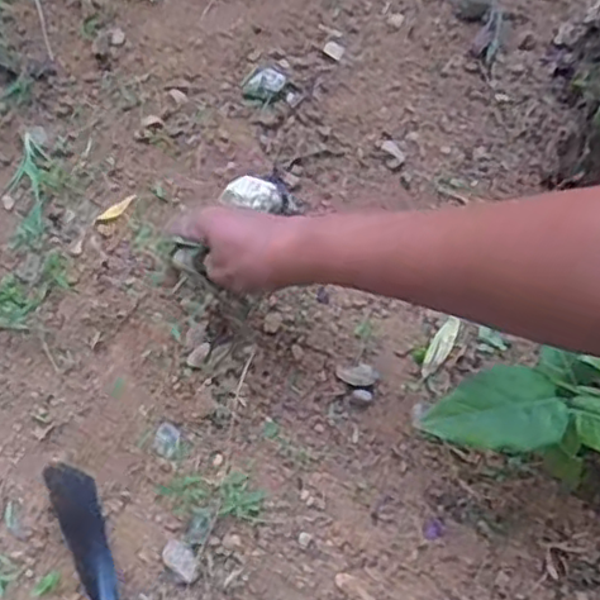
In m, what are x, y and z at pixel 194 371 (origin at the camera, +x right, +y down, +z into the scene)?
(-0.086, 0.059, 0.610)

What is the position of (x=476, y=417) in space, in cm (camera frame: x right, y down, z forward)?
(11.2, 7.7, 50.4)

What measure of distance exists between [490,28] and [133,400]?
479 mm

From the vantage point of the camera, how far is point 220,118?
0.72 m

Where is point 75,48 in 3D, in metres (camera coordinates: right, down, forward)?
(-0.216, -0.236, 0.750)

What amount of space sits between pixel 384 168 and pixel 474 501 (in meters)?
0.30

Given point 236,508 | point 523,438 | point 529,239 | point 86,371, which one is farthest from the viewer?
point 86,371

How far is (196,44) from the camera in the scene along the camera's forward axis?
0.77 metres

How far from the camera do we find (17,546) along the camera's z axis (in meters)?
0.56

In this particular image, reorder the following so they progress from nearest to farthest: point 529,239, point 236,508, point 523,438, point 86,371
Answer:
point 529,239
point 523,438
point 236,508
point 86,371

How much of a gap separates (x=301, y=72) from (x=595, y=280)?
1.491ft

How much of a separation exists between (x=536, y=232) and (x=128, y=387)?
1.169ft

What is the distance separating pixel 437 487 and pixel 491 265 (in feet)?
0.81

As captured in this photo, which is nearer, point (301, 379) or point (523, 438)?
point (523, 438)

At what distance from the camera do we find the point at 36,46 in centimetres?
74.6

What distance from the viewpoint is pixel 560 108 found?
2.421ft

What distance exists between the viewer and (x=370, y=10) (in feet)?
2.57

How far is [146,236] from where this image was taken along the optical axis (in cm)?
67.0

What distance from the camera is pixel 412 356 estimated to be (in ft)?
2.08

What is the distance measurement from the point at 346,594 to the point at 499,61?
0.50 m

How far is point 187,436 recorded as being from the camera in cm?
58.6

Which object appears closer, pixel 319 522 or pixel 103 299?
pixel 319 522
